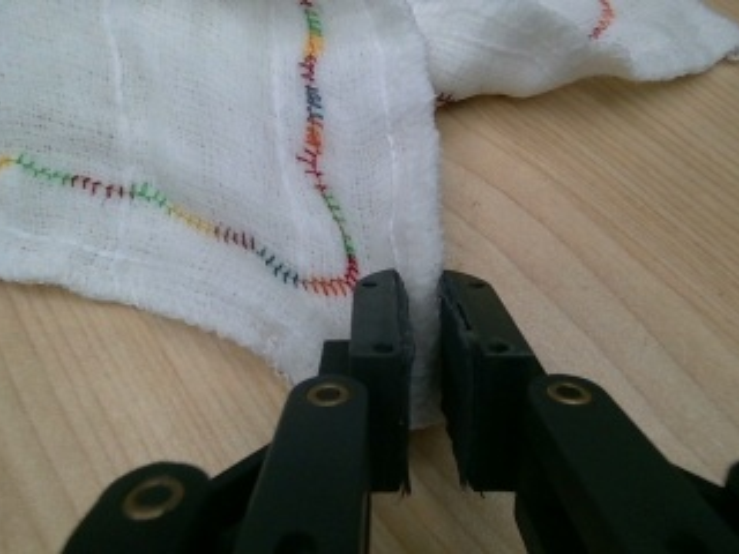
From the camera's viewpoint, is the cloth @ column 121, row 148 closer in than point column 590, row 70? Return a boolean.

True

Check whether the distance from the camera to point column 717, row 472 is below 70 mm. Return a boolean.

False

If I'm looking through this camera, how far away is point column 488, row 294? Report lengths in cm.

8.7 cm.

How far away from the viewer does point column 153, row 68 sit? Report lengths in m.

0.109 m.

